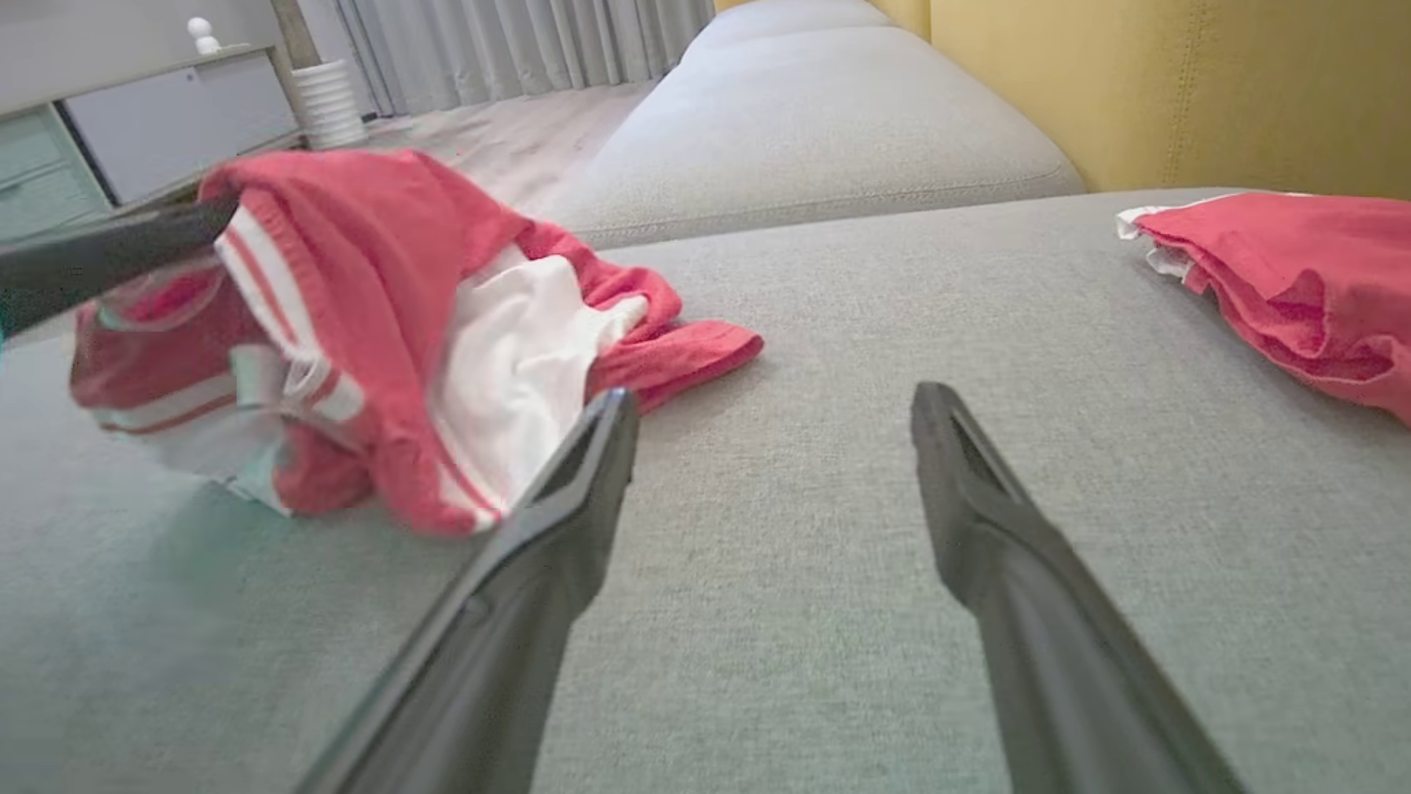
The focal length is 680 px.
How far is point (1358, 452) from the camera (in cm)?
22.5
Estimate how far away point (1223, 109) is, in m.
0.54
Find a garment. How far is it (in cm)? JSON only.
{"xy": [395, 317], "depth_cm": 24.8}
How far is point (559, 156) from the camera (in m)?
2.37
